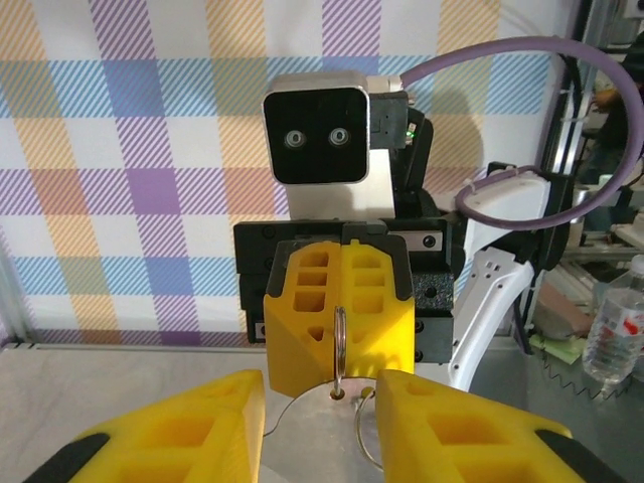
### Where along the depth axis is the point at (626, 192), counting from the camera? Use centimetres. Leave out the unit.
65.3

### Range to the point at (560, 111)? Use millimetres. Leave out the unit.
612

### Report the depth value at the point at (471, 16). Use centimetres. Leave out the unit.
58.4

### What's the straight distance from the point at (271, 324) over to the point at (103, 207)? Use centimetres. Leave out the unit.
72.7

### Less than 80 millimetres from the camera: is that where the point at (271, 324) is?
no

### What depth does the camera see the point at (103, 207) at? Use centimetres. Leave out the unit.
73.6

